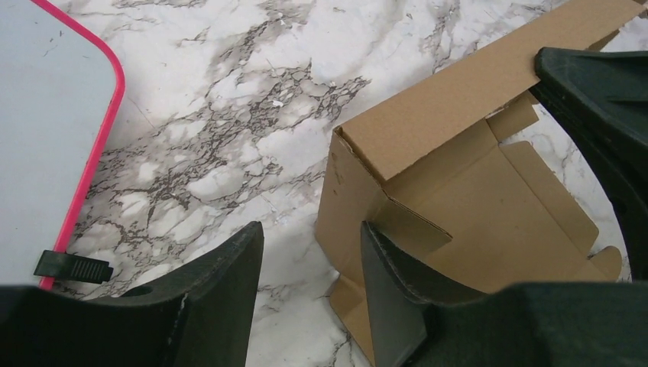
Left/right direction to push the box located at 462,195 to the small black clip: left.
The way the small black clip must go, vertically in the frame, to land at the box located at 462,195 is up.
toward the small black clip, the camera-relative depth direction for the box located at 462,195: closer
